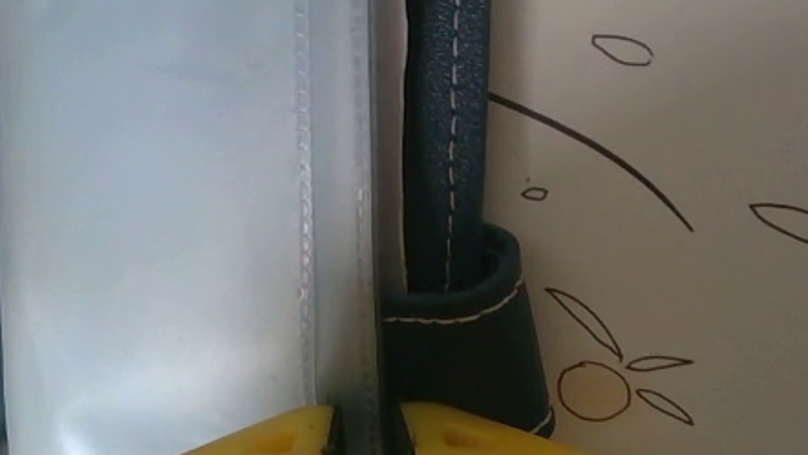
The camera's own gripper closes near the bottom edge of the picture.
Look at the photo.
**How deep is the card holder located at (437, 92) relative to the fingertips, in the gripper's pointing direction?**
9 mm

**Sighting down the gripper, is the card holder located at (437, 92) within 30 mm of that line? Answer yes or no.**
No

